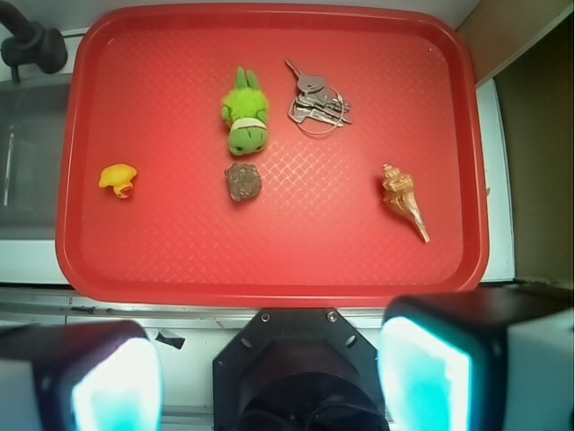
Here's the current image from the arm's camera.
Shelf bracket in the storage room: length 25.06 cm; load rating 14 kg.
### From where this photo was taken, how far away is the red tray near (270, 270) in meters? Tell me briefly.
The red tray near (270, 270) sits 0.283 meters from the camera.

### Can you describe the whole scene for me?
A red tray with rounded corners holds a handful of small items: a green toy, a bunch of keys, a spiral seashell, a yellow duck and a brownish lump. A dark gripper with glowing bluish-white areas is at the bottom of the view, and part of a grey sink with a dark faucet shows on the left.

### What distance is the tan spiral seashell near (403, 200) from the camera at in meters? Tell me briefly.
In this image, the depth of the tan spiral seashell near (403, 200) is roughly 0.269 meters.

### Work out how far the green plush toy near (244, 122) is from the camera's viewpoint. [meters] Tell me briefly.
Looking through the camera, the green plush toy near (244, 122) is about 0.259 meters away.

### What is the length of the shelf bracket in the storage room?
The shelf bracket in the storage room is 25.06 cm long.

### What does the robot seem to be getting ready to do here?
It looks like the gripper is positioned over a tray of small objects, probably to pick one up.

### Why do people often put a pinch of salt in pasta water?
Salt in the water seasons the pasta as it cooks, so it tastes better.

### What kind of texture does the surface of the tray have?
The tray has a fine, raised, repeating pattern across its surface.

